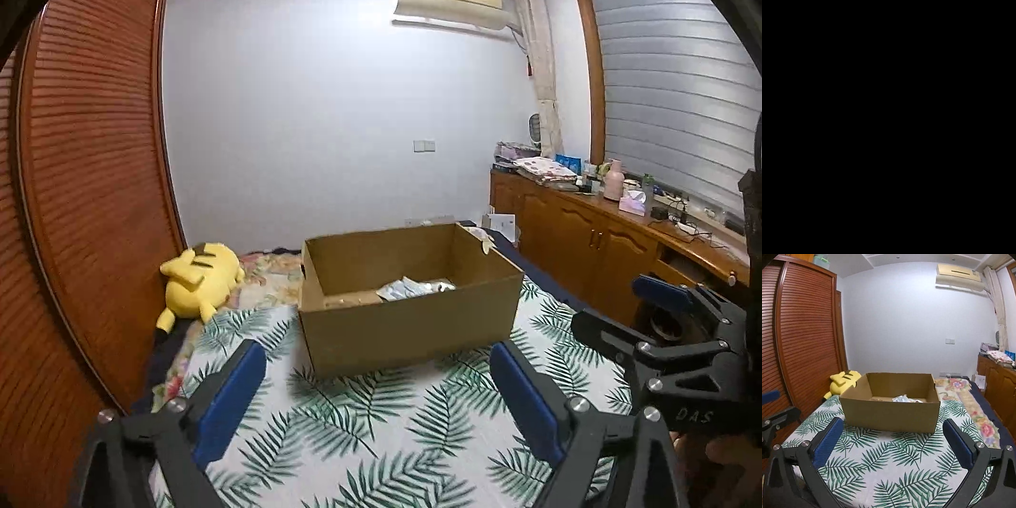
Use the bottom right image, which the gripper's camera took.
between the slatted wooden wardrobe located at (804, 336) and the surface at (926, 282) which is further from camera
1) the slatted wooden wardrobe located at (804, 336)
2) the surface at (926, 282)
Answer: 2
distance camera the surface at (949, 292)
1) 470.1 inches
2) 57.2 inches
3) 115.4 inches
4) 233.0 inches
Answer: 2
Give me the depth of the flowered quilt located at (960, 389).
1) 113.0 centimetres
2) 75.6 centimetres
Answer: 1
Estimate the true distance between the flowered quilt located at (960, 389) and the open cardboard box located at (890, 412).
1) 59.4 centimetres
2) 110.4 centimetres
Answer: 2
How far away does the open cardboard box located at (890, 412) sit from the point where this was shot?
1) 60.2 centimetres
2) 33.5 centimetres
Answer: 2
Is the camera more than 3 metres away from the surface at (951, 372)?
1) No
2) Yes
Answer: 1
